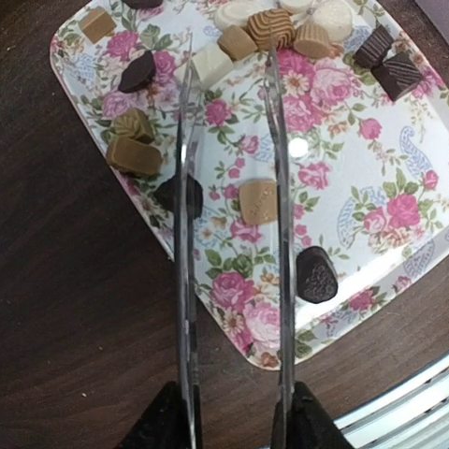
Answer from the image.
Question: Which side of centre would the floral tray seen at (395,181) appear on in a copy of this photo wrongly mirrored left-to-right once, left or right?
Answer: Left.

Question: Which way should the camera turn, right or left, for the white chocolate seen at (332,16) to still be visible after whatever is at the centre of the current view has left the frame?
Answer: Right.

Question: The white chocolate seen at (332,16) would fall on which page of a book spread, right or left, if the image is printed as-is?
Answer: Right.

